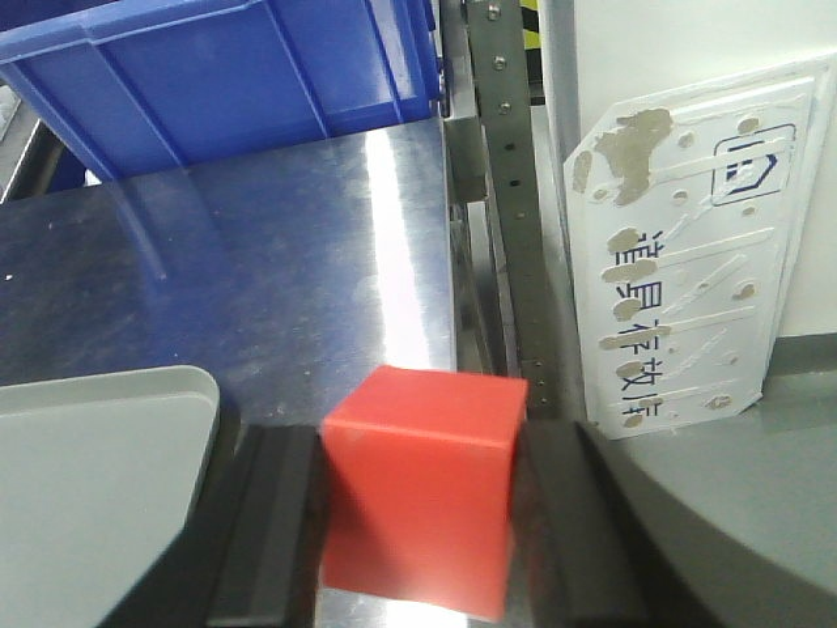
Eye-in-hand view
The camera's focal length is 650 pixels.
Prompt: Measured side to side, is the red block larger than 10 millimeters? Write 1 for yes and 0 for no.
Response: 1

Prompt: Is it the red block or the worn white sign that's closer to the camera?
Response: The red block

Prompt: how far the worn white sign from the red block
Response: 854 millimeters

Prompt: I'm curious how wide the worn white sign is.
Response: 304 millimeters

